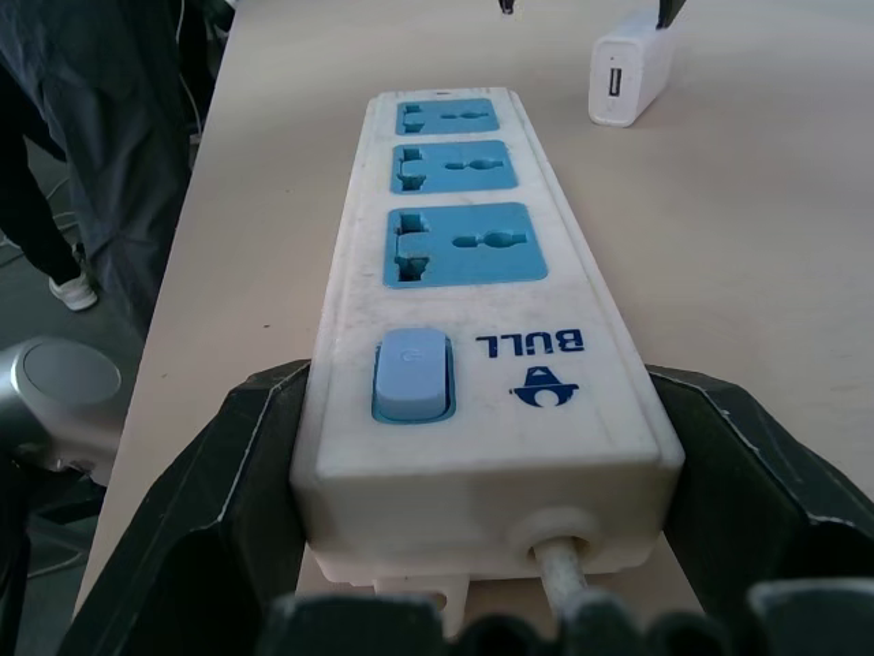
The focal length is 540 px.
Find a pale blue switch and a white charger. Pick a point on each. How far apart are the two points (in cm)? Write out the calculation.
Pale blue switch: pixel (411, 388), depth ≈ 7.8 cm
White charger: pixel (632, 55), depth ≈ 20.2 cm
Gap in the image plane ≈ 13.7 cm
Depth gap = 20.2 - 7.8 = 12.4 cm
Distance = √(gap in the image plane² + depth gap²) = √(13.7² + 12.4²) = 18.5 cm
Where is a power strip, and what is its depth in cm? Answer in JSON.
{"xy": [484, 422], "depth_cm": 7.6}
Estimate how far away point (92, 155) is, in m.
0.81
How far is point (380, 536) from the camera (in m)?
0.08
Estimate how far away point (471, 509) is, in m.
0.08
